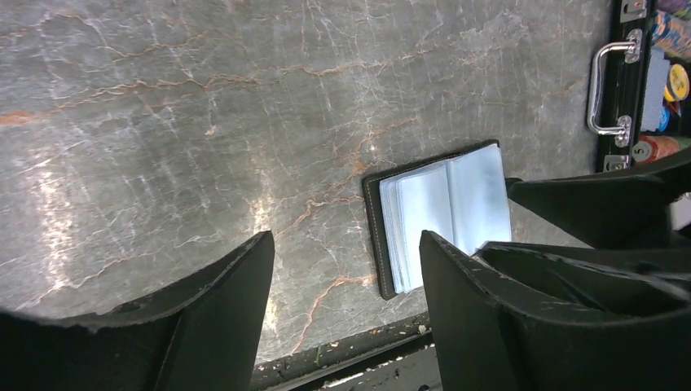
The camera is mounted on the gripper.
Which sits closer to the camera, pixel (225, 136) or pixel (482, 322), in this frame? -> Pixel (482, 322).
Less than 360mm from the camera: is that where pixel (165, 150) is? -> Yes.
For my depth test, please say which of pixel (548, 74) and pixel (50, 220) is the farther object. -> Pixel (548, 74).
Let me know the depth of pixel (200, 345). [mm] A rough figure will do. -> 76mm.
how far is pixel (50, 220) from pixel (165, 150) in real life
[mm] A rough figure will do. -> 64mm.
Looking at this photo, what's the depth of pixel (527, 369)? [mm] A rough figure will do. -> 61mm.
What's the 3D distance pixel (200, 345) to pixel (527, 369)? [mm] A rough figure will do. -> 65mm.
